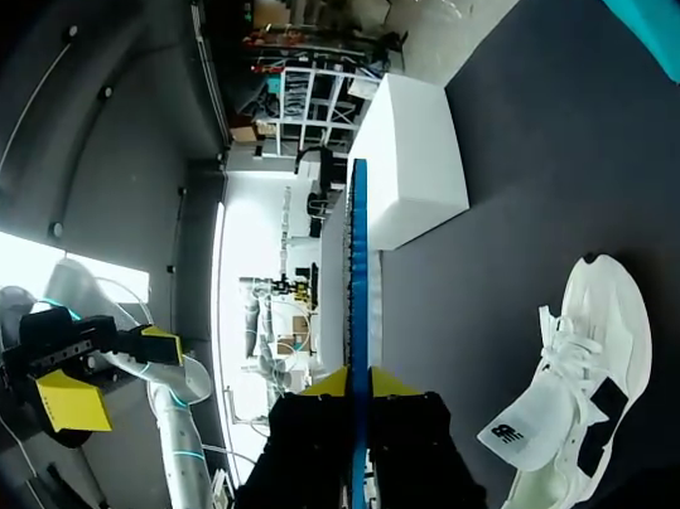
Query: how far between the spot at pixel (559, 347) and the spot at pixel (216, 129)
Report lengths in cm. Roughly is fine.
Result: 516 centimeters
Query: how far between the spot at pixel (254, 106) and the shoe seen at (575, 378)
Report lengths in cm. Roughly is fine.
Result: 404 centimeters
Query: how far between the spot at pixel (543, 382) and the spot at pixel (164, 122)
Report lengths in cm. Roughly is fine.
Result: 452 centimeters
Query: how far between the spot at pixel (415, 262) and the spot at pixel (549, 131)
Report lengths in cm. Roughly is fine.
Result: 44 centimeters
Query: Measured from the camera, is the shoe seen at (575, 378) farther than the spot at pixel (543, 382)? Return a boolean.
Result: false
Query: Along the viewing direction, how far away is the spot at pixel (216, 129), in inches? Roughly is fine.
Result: 159 inches
